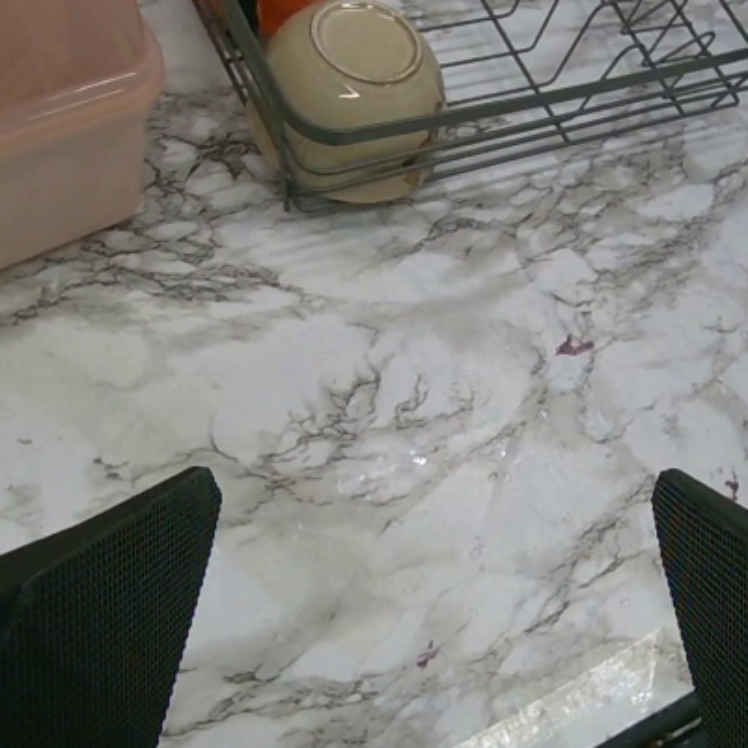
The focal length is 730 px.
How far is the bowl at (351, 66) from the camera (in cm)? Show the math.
True size ≈ 10.3 cm
Edges: (325, 192), (373, 2)
Apparent size = √((373 - 325)² + (192 - 2)²) = 196 px
Depth = focal length · true size / apparent size = 730 · 10.3 / 196 = 38.4 cm
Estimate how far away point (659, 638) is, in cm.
40.5
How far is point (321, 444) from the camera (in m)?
0.38
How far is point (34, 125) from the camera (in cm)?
27.4
